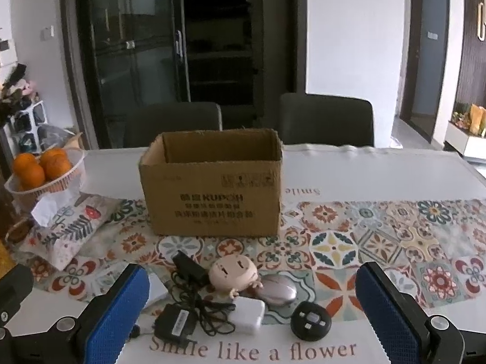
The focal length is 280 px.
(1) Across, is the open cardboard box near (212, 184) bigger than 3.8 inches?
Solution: yes
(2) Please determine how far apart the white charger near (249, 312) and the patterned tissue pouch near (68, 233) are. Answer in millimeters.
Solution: 360 millimeters
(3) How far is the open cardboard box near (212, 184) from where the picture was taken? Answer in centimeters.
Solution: 42.8 centimeters
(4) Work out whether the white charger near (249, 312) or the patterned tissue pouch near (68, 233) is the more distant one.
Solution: the patterned tissue pouch
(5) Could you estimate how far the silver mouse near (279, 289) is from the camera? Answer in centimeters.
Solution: 36.4 centimeters
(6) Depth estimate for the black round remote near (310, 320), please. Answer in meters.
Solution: 0.319 meters
